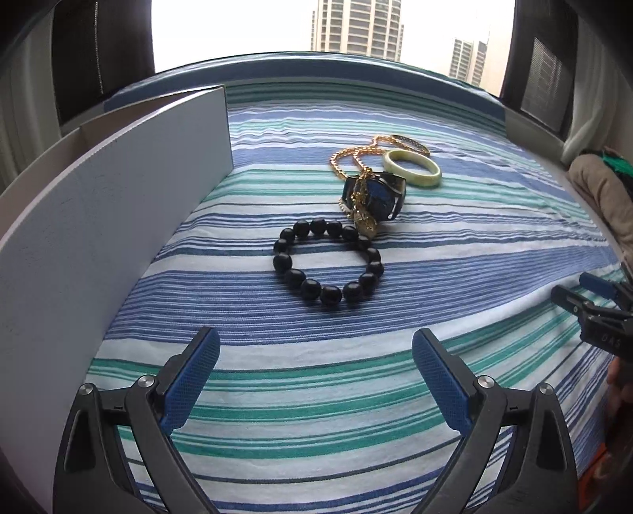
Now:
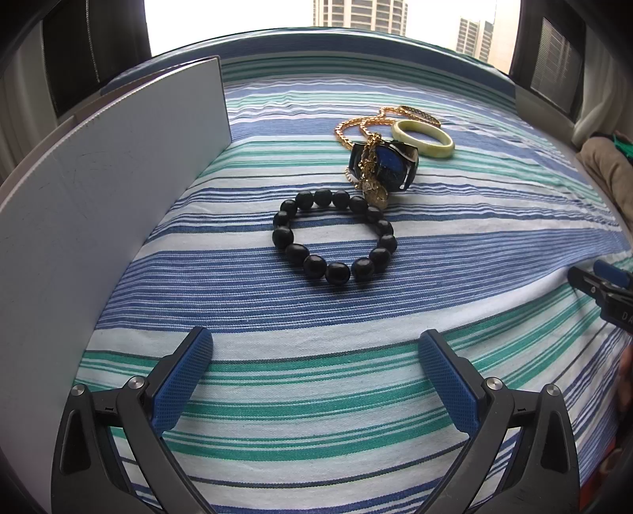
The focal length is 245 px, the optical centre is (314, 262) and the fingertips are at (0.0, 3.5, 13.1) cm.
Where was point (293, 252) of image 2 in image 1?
[291, 276]
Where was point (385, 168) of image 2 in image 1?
[375, 198]
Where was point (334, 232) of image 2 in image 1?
[328, 258]
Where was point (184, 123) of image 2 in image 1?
[191, 150]
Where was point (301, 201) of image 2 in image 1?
[298, 229]
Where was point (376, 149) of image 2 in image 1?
[367, 182]
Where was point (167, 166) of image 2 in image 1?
[175, 190]
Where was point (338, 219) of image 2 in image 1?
[331, 246]
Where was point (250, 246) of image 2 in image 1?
[253, 270]
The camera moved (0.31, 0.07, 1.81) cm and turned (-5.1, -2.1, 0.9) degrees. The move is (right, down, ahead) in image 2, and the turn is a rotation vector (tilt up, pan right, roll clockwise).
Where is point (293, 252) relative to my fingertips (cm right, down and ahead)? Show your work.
Match in image 1: (291, 276)
Lens distortion: small
With the camera's turn undone = (291, 276) rotated by (5.1, 2.1, -0.9) degrees = (300, 254)
Disparity in x = 300 − 293 = 7 px, too small to triangulate
Depth by eye ≈ 13.2 cm
Right of the camera = (x − centre x) × depth / focal length = (293 − 314) × 13.2 / 245 = -1.1 cm
Down from the camera = (y − centre y) × depth / focal length = (252 − 262) × 13.2 / 245 = -0.5 cm
From the fingertips = (right, down, depth) − fingertips = (-1.1, -0.5, 13.2) − (0.0, 3.5, 13.1) = (-1.1, -4.0, 0.1) cm
Would closing now pinch that exact spot? no
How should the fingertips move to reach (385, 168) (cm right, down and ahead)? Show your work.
Match in image 1: (375, 198)
Lens distortion: small
With the camera's turn undone = (375, 198) rotated by (5.1, 2.1, -0.9) degrees = (385, 172)
Disparity in y = 172 − 168 = 4 px, too small to triangulate
Depth by eye ≈ 15.6 cm
Right of the camera ≈ 5.0 cm
Down from the camera ≈ -6.6 cm
From the fingertips = (right, down, depth) − fingertips = (5.0, -6.6, 15.6) − (0.0, 3.5, 13.1) = (5.0, -10.1, 2.5) cm
Would closing now pinch that exact spot? no
